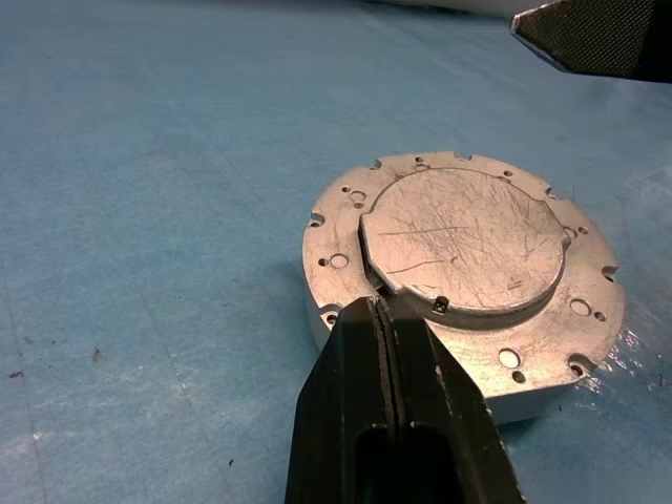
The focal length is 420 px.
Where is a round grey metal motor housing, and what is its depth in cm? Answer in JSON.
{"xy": [502, 265], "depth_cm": 12.1}
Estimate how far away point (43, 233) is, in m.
0.149
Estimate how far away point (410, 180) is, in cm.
14.6
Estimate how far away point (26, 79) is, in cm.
22.6
